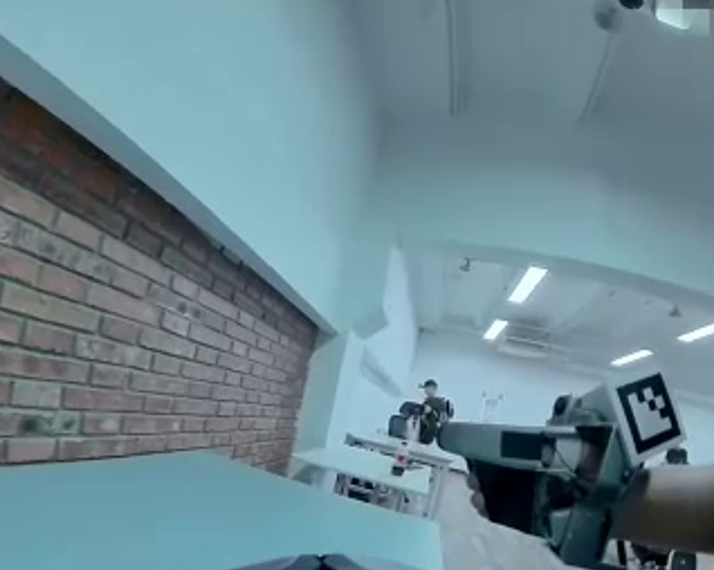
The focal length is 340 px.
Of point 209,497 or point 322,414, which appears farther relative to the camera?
point 322,414

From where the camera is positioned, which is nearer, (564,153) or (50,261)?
(50,261)

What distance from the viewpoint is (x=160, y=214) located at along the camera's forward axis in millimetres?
790

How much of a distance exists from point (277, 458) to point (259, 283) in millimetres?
858

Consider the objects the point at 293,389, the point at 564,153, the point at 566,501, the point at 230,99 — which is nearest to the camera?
the point at 566,501

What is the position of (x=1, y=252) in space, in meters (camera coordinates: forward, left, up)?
(0.417, 0.594, 0.103)

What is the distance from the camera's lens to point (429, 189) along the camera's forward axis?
82.95 inches

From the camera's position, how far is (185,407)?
874 millimetres

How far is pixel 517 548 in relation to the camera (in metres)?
2.15

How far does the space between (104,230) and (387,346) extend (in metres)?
2.83

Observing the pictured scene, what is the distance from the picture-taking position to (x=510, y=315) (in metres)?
4.59

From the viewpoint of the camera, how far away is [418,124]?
90.82 inches

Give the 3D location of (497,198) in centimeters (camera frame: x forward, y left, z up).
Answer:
(202.2, -81.3, 52.3)

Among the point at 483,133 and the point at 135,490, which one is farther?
the point at 483,133

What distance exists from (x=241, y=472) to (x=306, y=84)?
1324 millimetres

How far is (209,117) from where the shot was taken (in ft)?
2.49

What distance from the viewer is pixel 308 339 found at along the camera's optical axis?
1.71 metres

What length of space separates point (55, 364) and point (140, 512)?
35.1cm

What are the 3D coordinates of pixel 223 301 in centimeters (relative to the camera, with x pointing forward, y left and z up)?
(105.0, 42.5, -4.2)

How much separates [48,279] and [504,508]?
791 millimetres

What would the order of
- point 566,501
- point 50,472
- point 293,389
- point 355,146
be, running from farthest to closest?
point 355,146
point 293,389
point 50,472
point 566,501

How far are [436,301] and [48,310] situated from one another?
15.033ft

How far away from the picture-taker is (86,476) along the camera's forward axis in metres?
0.46
